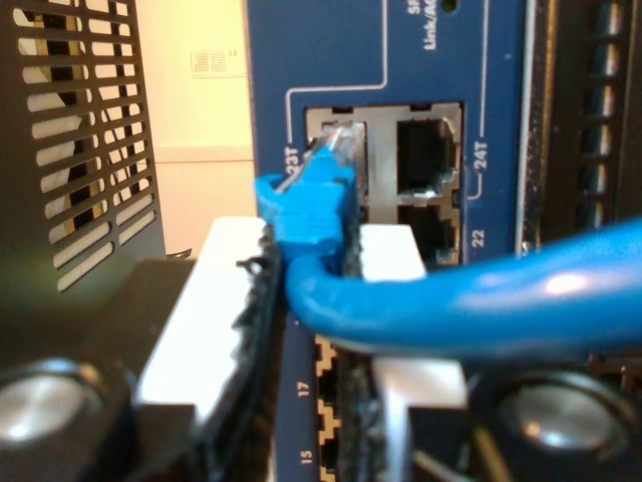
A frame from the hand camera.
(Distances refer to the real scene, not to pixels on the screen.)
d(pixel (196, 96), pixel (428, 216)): 264 cm
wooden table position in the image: Not in frame
